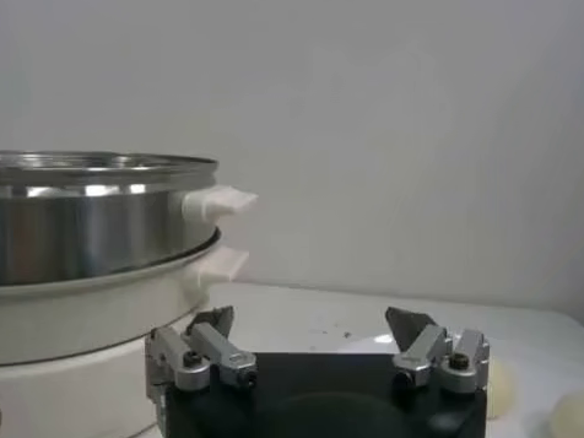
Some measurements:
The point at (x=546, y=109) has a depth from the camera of 587 mm.
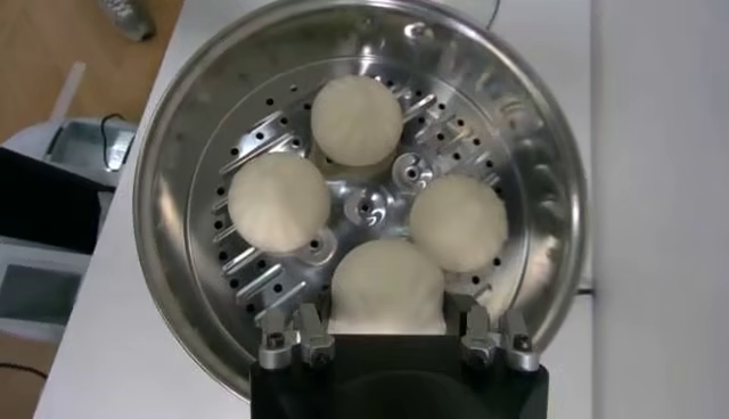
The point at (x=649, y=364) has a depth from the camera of 377 mm.
